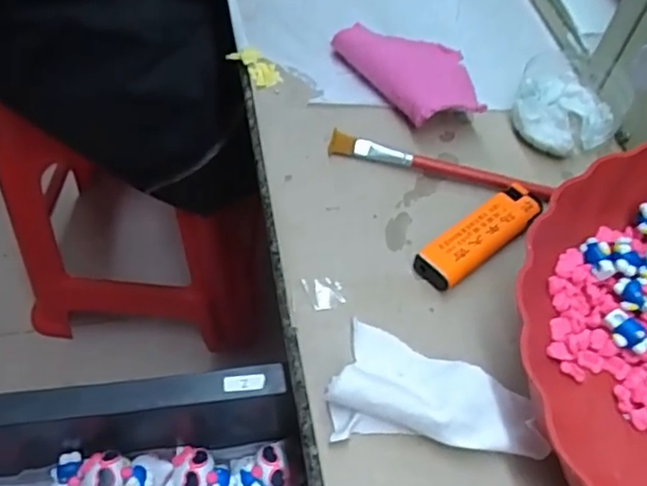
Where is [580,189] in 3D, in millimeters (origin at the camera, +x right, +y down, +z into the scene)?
(126, -26, 304)

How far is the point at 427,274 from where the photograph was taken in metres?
0.313

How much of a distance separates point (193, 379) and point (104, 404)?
43mm

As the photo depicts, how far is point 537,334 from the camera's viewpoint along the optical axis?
0.292m

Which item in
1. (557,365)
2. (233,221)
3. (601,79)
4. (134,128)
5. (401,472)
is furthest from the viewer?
(233,221)

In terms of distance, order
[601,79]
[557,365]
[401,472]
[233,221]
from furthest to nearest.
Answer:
[233,221]
[601,79]
[557,365]
[401,472]

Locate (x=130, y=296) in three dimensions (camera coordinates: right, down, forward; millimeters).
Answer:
(-299, 83, 963)

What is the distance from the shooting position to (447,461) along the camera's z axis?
0.866 ft

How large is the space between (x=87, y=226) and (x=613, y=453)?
3.572 ft

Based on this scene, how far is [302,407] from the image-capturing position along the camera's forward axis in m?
0.277

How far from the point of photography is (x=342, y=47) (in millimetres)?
407

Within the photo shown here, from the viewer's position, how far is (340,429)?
26.5cm

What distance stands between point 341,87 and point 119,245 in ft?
2.765

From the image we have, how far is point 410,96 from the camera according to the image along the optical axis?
0.370 m

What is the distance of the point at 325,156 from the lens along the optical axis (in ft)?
1.178

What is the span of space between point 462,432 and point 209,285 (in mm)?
732

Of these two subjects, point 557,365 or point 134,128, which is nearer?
point 557,365

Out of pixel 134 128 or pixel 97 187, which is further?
pixel 97 187

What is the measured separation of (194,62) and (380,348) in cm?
41.6

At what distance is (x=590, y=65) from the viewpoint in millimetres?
402

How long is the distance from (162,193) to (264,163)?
1.353 ft

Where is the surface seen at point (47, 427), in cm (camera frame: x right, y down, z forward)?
(-13.8, 9.2, 31.1)

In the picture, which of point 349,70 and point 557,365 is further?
point 349,70
